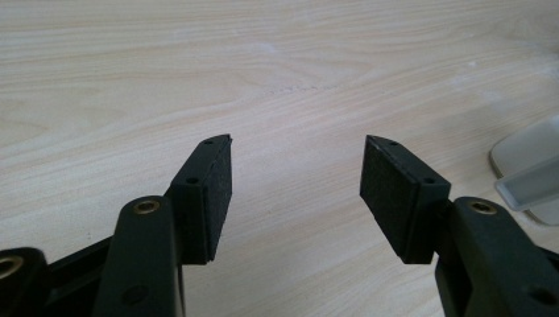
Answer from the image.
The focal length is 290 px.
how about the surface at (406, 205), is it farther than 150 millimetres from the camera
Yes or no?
No
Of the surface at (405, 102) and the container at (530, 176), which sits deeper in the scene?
surface at (405, 102)
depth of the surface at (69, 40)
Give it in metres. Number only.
0.193
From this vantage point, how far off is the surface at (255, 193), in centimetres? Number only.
17.2
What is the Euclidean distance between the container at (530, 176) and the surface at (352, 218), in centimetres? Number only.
10.6
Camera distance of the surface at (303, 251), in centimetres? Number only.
16.3
